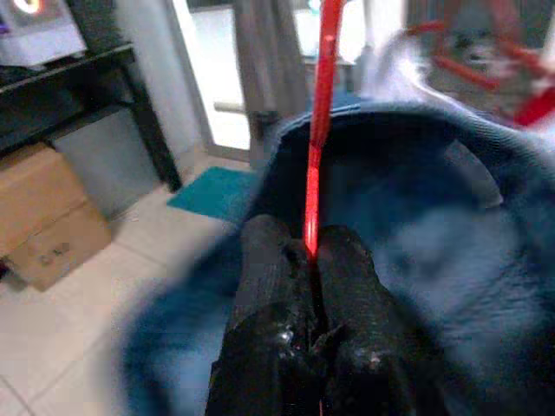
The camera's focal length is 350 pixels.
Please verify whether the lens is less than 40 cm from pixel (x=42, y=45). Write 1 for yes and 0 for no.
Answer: 0
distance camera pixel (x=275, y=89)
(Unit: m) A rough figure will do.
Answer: I'd estimate 1.09 m.
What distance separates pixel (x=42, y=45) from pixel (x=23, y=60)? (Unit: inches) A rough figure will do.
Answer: They're about 3 in apart.
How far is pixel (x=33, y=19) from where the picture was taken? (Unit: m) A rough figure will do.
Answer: Pixel (x=33, y=19) sits about 1.04 m away.
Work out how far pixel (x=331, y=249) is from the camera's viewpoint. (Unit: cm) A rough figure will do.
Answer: About 8 cm from the camera.
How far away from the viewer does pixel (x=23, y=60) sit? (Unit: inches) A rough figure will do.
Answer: I'd say 41 in.
